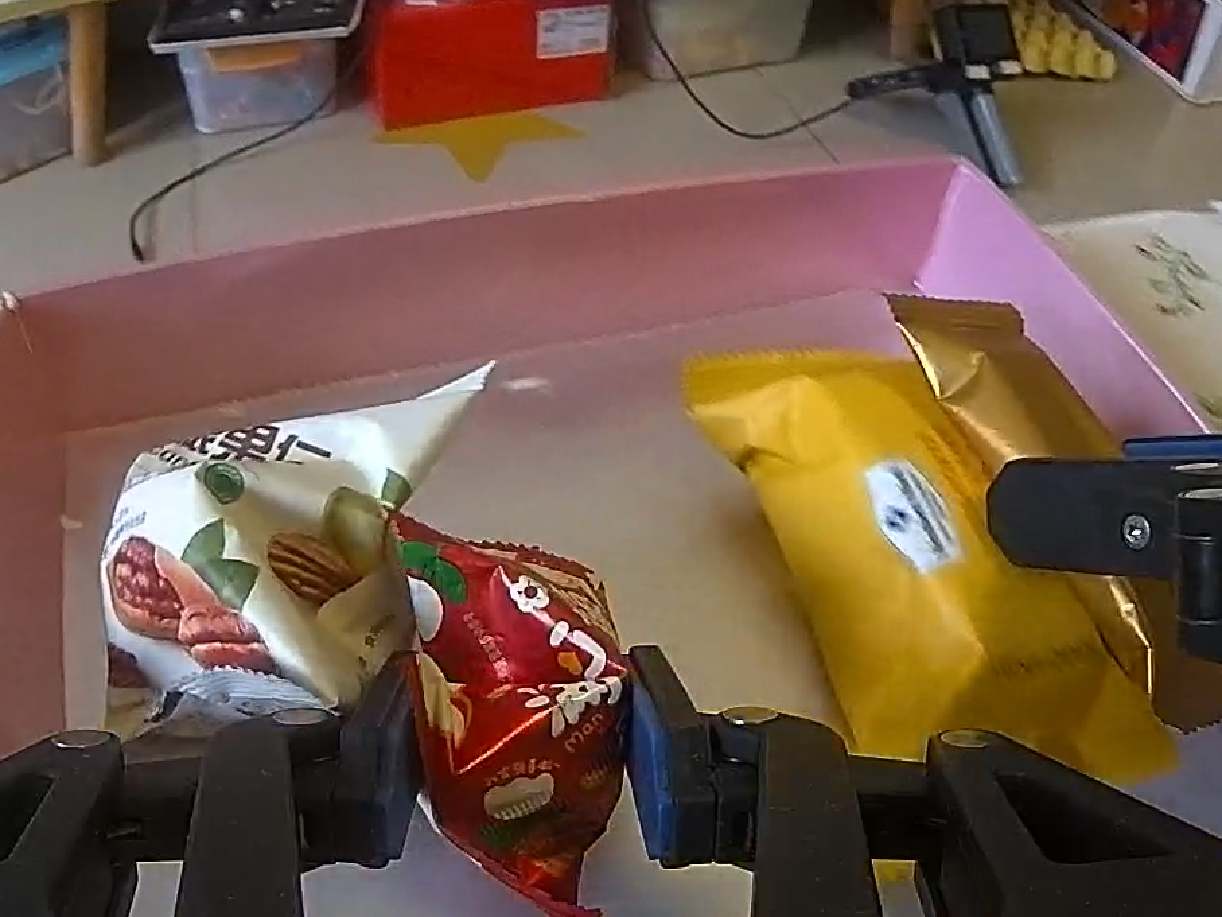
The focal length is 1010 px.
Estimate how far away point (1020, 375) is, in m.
0.18
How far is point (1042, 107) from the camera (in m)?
1.03
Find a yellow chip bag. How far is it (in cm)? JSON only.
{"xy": [937, 634], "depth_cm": 15.9}
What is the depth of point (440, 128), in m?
0.91
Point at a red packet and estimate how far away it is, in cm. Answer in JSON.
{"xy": [518, 671], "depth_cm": 12.8}
